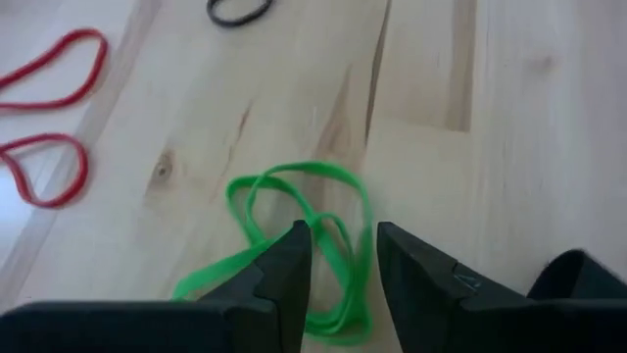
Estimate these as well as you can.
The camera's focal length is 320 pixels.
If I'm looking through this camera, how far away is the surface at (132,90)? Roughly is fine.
15 centimeters
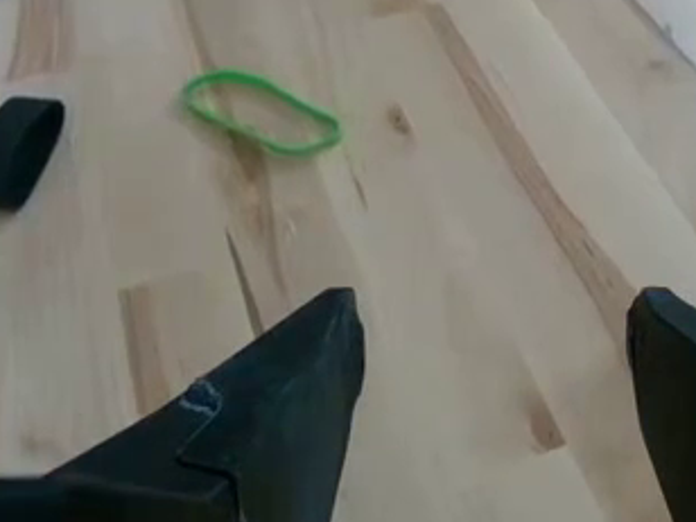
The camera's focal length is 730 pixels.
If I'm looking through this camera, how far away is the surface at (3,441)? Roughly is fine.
26 centimeters
